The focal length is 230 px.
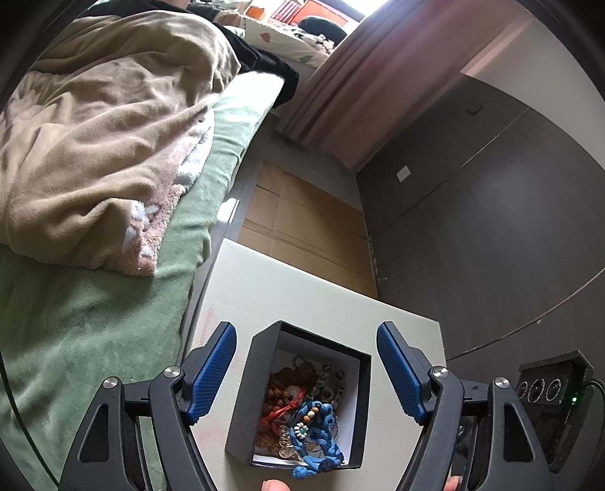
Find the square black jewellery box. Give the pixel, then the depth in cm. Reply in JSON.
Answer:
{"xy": [242, 412], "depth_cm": 14.2}

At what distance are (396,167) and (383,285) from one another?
0.741 meters

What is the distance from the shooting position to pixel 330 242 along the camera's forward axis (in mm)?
1111

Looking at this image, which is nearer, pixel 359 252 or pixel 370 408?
pixel 370 408

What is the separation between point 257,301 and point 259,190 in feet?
2.916

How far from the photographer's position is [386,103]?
1.195 m

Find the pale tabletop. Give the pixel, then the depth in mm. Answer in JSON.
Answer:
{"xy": [303, 295], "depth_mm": 276}

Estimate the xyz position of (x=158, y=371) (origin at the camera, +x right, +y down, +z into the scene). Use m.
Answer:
(-0.124, 0.104, 0.150)

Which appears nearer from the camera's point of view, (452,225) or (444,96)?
(452,225)

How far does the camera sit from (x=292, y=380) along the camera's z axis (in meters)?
0.183

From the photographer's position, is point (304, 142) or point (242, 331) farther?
point (304, 142)

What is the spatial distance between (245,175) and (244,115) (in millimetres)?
595

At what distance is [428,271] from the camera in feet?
2.841

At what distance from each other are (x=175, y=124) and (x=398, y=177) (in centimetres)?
125.9

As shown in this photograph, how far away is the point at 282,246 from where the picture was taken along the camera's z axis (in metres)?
0.936

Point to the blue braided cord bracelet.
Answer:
(316,432)

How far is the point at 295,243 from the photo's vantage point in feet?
3.235

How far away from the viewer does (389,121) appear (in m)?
1.277

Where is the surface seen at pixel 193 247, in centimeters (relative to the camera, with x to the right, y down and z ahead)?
(-12.3, 0.1, 24.3)

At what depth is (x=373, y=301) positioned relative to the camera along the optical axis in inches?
13.44
